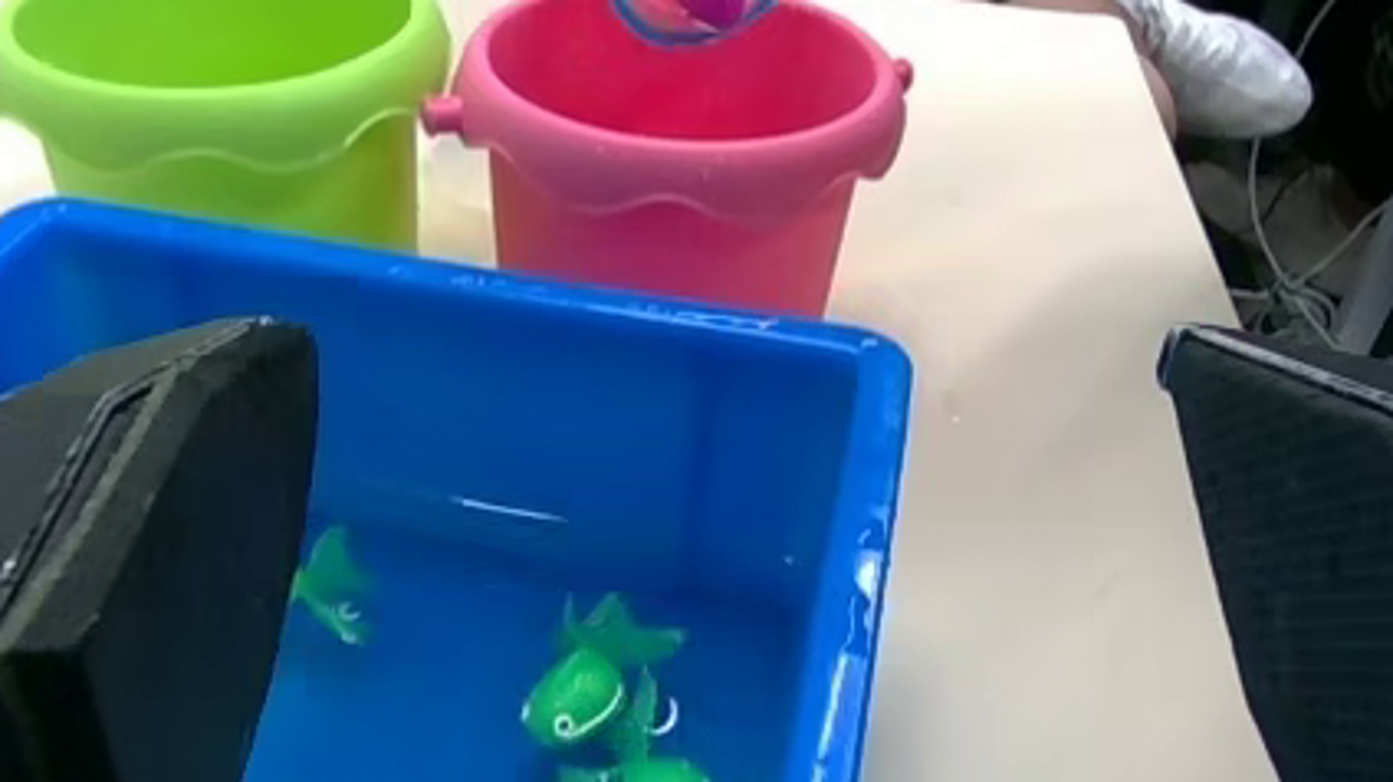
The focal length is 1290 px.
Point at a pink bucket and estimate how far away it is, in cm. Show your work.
Position in the image: (685, 172)
Edge pixels: (429, 105), (884, 170)
Size in the image = √((884 − 429)² + (170 − 105)²) = 460 px
True size ≈ 11.3 cm
Depth = focal length × true size ÷ size in the image = 1290 × 11.3 ÷ 460 = 31.7 cm
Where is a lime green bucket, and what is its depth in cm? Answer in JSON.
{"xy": [267, 113], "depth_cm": 29.9}
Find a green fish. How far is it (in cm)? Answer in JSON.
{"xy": [326, 583], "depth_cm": 29.2}
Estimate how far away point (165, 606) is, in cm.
6.6
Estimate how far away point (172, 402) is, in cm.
7.1
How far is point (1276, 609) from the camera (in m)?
0.082
